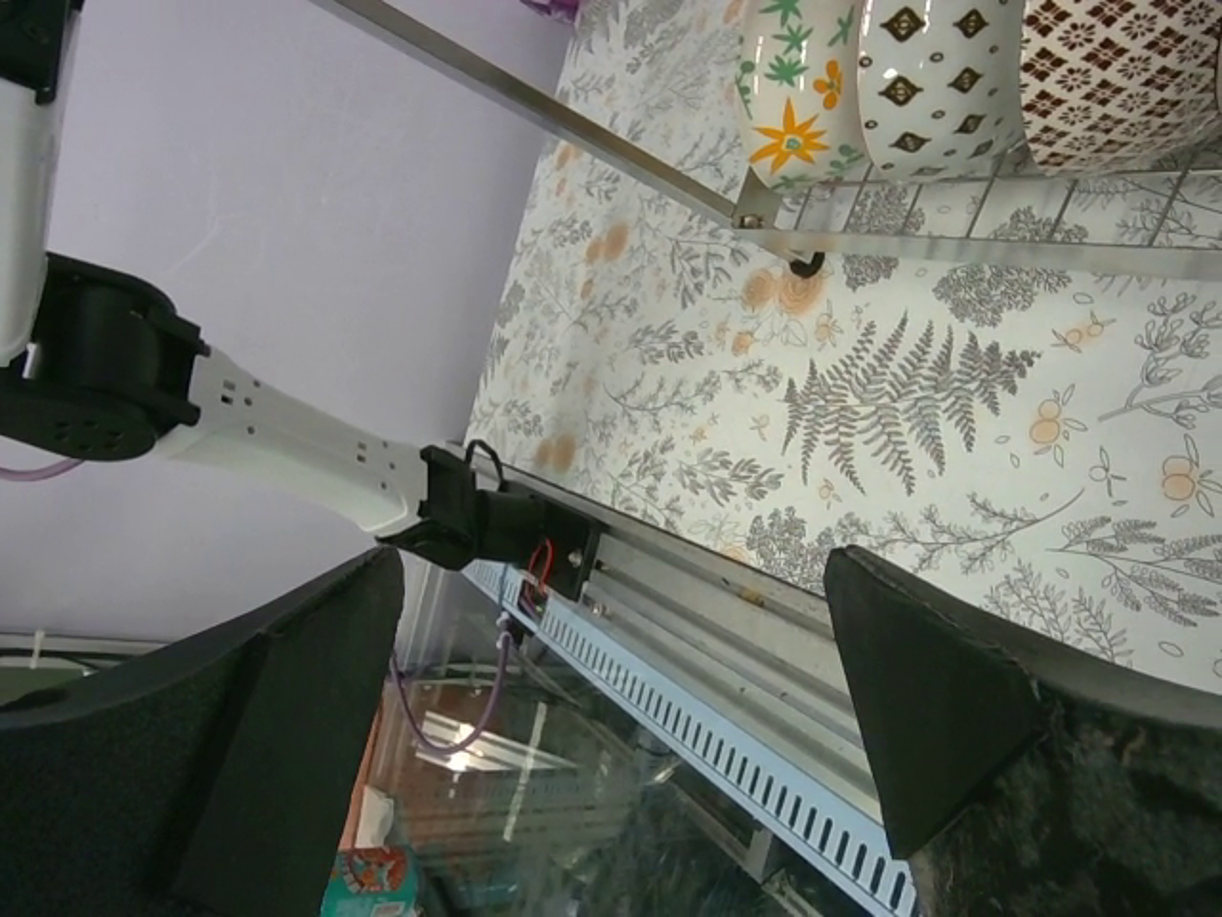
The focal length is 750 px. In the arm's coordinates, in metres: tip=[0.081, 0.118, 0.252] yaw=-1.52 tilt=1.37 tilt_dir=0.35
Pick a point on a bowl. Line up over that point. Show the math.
Bowl: at (936, 58)
Going straight down, the gripper lands at: (1153, 641)
Error right in the image ≈ 0.019 m, after correcting for the viewing angle (in raw pixels, the point is left of the landing spot)
Error up in the image ≈ 0.198 m
Image right, in the arm's axes = (cos(yaw), sin(yaw)) = (cos(-1.52), sin(-1.52)) = (0.051, -0.999)
Image up, in the arm's axes = (-sin(yaw), cos(yaw)) = (0.999, 0.051)
Move = error right * image right + error up * image up = 0.019 * (0.051, -0.999) + 0.198 * (0.999, 0.051) = (0.199, -0.009) m
Target = tip + move = (0.081, 0.118) + (0.199, -0.009) = (0.280, 0.109) m
Distance to move = sqrt(0.199^2 + (-0.009)^2) = 0.199 m
Lined up to begin with (within 0.02 m)? 0.199 >= 0.02, so no
